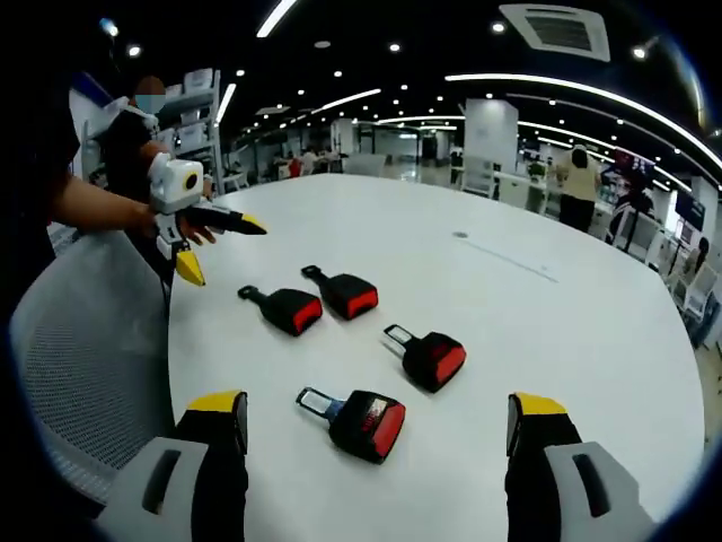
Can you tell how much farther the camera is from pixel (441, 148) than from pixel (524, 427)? 5362 mm.
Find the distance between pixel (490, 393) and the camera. 202 mm.
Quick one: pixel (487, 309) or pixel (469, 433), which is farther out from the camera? Pixel (487, 309).
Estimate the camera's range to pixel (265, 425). 171 mm.
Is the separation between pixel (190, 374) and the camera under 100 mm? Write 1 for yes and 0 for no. 0
